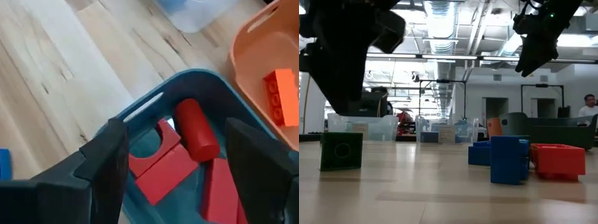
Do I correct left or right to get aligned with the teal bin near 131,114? Left, as far as I can tell.
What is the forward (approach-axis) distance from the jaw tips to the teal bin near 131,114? 11 centimetres in the pointing direction.
